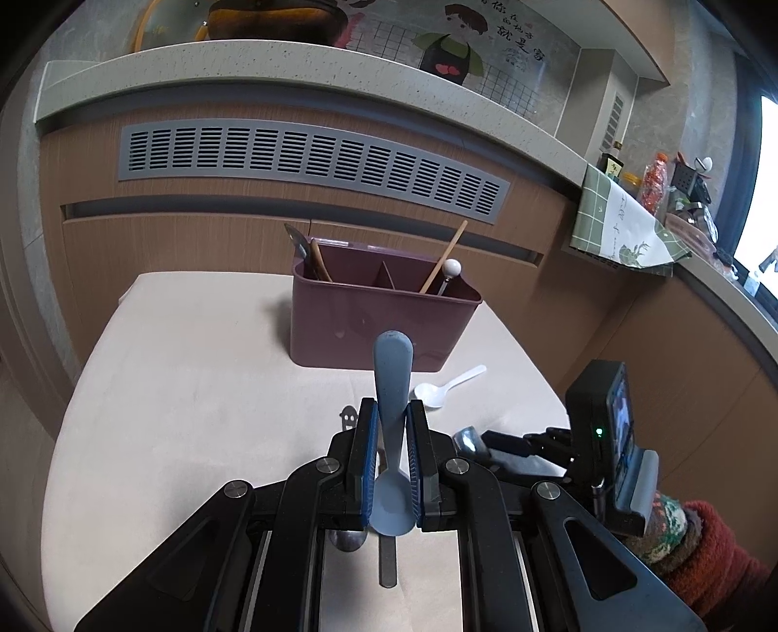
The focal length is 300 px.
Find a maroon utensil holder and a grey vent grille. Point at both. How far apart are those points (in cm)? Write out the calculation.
Maroon utensil holder: at (339, 319), depth ≈ 26.8 cm
Grey vent grille: at (222, 148), depth ≈ 28.1 cm
Offset across the image ≈ 27.3 cm
Depth offset = 28.1 − 26.8 = 1.3 cm
Straight-line distance = √(offset across the image² + depth offset²) = √(27.3² + 1.3²) = 27.3 cm
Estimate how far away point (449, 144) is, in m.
0.36
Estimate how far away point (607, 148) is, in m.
0.76
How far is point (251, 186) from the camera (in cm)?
32.7
